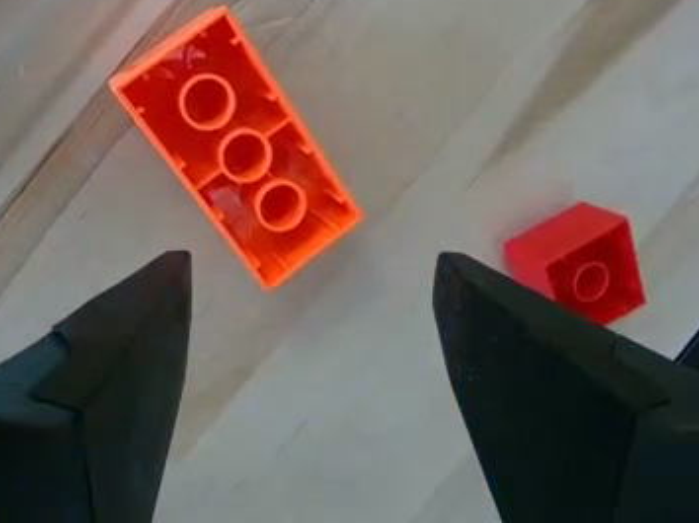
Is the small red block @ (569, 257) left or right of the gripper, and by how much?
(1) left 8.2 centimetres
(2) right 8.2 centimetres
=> (2)
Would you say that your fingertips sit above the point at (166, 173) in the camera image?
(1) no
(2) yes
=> (1)
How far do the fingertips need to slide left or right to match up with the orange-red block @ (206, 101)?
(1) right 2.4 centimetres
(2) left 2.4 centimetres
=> (2)
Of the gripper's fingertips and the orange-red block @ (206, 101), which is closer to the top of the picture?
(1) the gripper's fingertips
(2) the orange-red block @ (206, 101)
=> (2)
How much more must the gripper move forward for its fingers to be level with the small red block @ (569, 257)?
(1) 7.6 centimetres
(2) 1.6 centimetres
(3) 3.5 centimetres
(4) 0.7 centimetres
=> (1)
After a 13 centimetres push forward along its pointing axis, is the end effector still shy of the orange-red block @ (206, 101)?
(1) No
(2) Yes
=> (1)
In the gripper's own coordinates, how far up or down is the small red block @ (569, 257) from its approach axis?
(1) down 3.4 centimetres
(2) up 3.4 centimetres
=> (1)
